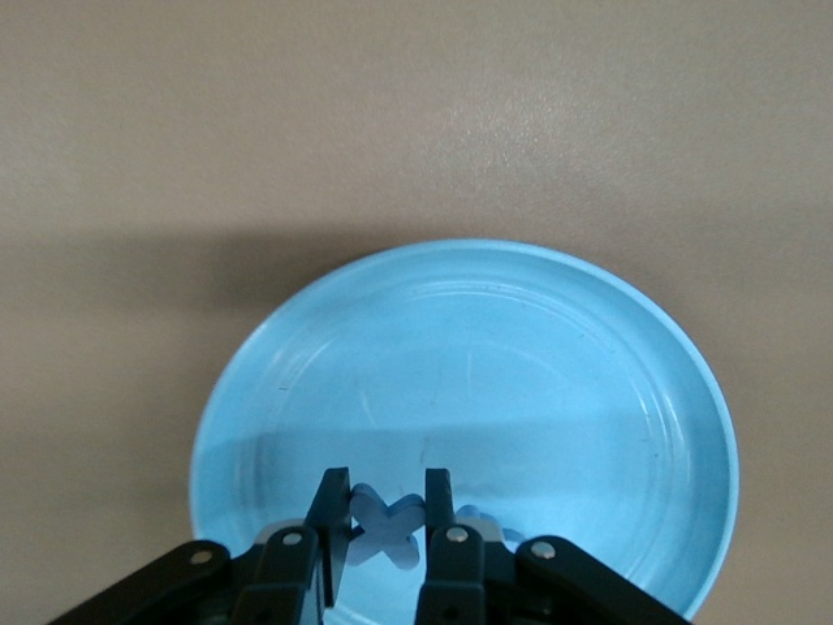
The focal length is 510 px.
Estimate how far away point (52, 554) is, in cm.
21.0
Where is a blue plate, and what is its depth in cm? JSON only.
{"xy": [504, 363], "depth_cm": 19.1}
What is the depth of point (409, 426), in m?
0.196
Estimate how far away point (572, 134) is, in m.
0.177
